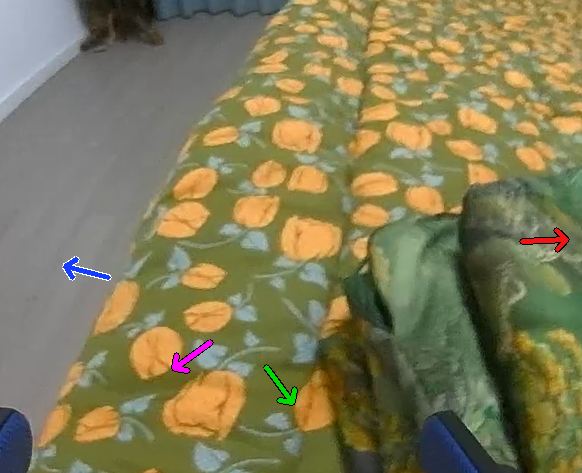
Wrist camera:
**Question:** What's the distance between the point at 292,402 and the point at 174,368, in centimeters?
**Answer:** 7.2 centimetres.

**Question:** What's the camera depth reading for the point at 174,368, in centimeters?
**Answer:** 25.7 centimetres.

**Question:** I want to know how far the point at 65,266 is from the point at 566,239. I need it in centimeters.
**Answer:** 102.6 centimetres.

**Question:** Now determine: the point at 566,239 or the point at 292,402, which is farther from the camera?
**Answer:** The point at 292,402.

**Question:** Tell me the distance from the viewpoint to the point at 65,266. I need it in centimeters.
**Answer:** 98.4 centimetres.

